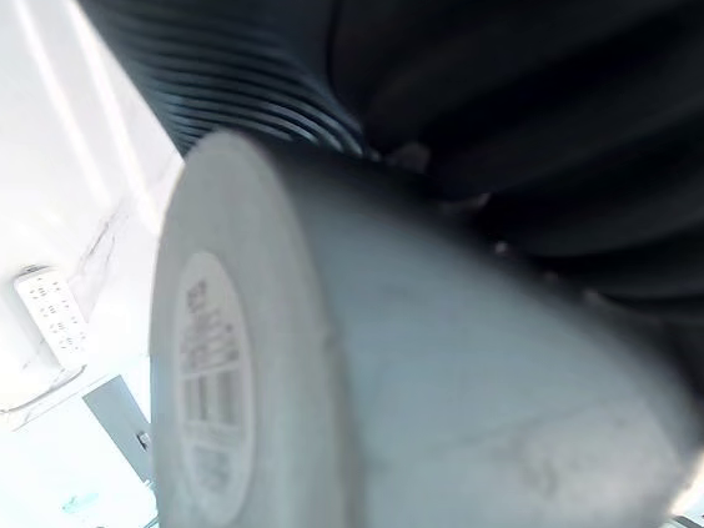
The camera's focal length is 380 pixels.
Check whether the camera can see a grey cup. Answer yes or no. yes
